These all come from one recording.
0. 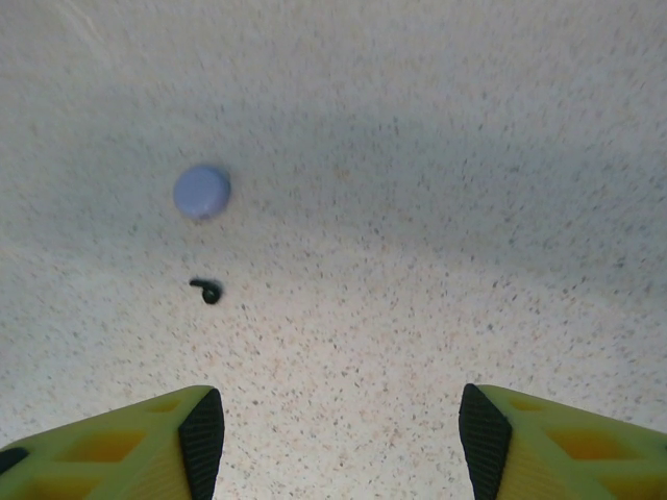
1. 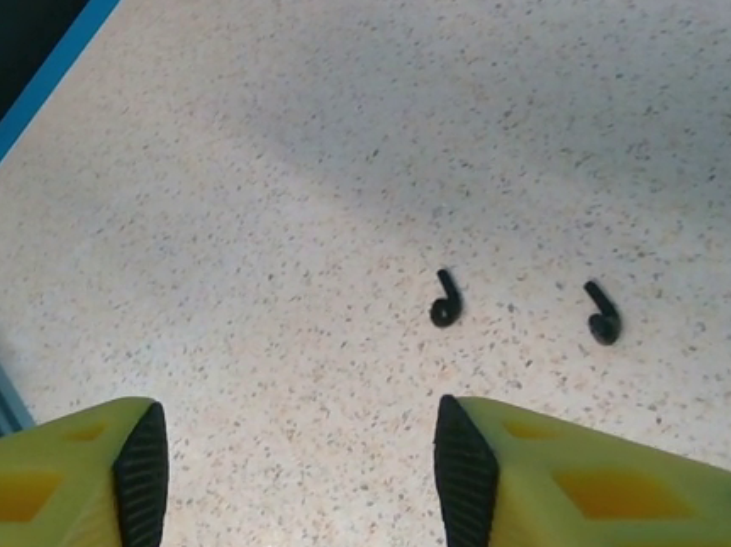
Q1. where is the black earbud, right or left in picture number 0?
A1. Left.

